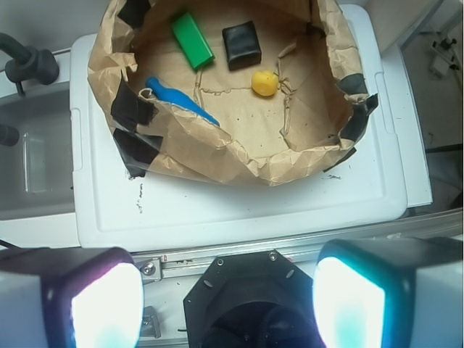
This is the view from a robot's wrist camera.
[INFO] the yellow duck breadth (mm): 31
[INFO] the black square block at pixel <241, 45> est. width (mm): 40
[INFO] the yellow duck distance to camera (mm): 275
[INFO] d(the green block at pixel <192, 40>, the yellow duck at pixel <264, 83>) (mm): 104
